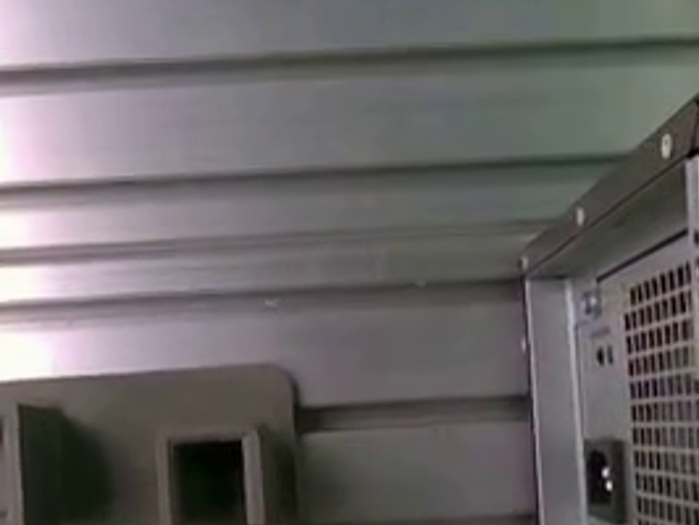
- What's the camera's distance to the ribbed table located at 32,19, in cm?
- 36 centimetres
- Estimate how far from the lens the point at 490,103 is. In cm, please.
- 36 centimetres
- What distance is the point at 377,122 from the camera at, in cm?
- 36 centimetres
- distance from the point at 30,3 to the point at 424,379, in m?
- 0.18 metres
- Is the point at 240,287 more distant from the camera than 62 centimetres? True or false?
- false
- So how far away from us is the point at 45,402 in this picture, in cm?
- 34 centimetres
